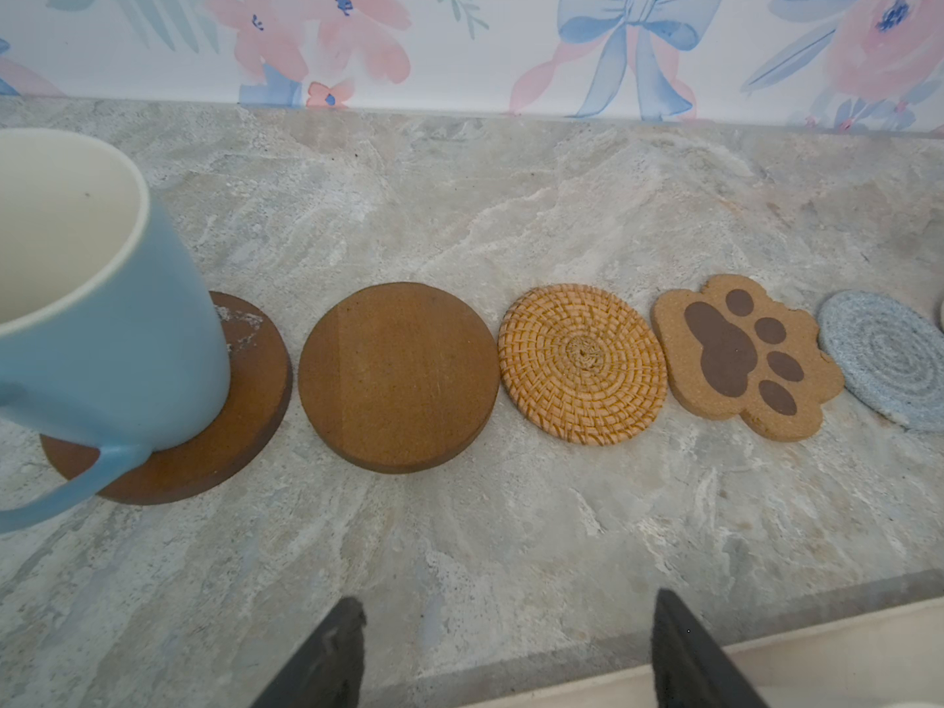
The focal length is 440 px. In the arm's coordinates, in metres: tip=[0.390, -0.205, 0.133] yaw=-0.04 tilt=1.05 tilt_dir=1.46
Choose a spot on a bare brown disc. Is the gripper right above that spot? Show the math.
Bare brown disc: at (399, 376)
Spot straight below the gripper: (462, 652)
Error right in the image ≈ -0.040 m
Error up in the image ≈ 0.119 m
Image right, in the arm's axes = (cos(yaw), sin(yaw)) = (cos(-0.04), sin(-0.04)) = (0.999, -0.040)
Image up, in the arm's axes = (-sin(yaw), cos(yaw)) = (0.040, 0.999)
Move = error right · image right + error up · image up = -0.040 · (0.999, -0.040) + 0.119 · (0.040, 0.999) = (-0.035, 0.120) m
Target = tip + move = (0.390, -0.205) + (-0.035, 0.120) = (0.355, -0.085) m
Length of the move = √((-0.035)² + 0.120²) = 0.125 m
Lined up (within 0.02 m)? 0.125 ≥ 0.02, so no
